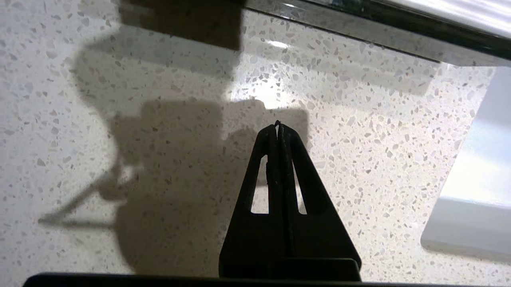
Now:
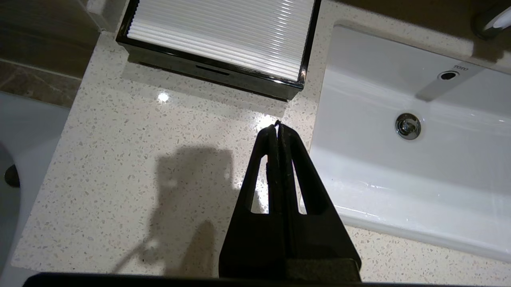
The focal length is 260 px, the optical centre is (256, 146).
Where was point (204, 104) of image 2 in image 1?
[271, 72]
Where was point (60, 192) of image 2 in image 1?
[33, 242]
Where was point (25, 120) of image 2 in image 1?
out of view
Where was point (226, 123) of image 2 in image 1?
[313, 110]
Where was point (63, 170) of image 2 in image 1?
[26, 209]
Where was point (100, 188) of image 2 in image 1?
[101, 233]
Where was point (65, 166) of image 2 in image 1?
[26, 201]
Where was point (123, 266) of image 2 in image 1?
out of view
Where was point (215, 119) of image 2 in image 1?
[292, 103]
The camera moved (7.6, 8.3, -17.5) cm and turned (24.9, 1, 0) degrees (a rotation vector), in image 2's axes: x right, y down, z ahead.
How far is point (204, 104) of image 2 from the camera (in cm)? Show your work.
Match in image 1: (271, 72)
Lens distortion: small
Without the rotation = (271, 72) rotated by (-24.9, -1, 0) degrees = (266, 187)
Parallax in y = 187 - 104 = 83 px
Pixels from centre = 187 - 146 = 41 px
Depth = (focal length * move down - pixels from centre * move ahead) / parallax = (260 * 8.3 - 41 * (-17.5)) / 83 = (2158 - (-717.5)) / 83 = 2875.5 / 83 = 34.6 cm
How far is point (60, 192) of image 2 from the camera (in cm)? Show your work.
Match in image 1: (33, 242)
Lens distortion: small
Without the rotation = (33, 242) rotated by (-24.9, -1, 0) degrees = (-52, 412)
Parallax in y = 412 - 192 = 220 px
Pixels from centre = 412 - 146 = 266 px
Depth = (focal length * move down - pixels from centre * move ahead) / parallax = (260 * 8.3 - 266 * (-17.5)) / 220 = (2158 - (-4655)) / 220 = 6813 / 220 = 31.0 cm
